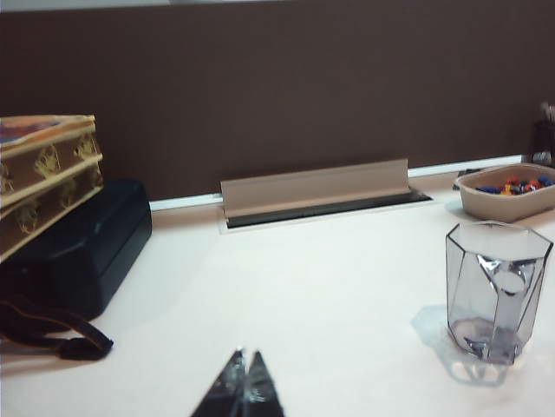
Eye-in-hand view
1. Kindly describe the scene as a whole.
A white work surface stands against a dark panel, with a long beige strip and a dark slot along its rear edge. A tan box is stacked on a black case at the left, while a transparent glass and a container of small colourful objects are at the right. The dark tips of a gripper appear at the bottom edge.
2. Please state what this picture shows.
The picture shows a white tabletop holding a clear faceted glass, a beige container of small colourful items, and a decorated box resting on a black case.
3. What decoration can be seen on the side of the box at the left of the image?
The side of the box bears ornate, gold-coloured motifs.
4. What depth would a depth sensor at the camera report for the dark case @ (82, 252)? Roughly is fine.
About 41 cm
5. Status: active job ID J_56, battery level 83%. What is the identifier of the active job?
The active job identifier is J_56.
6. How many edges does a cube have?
Twelve edges
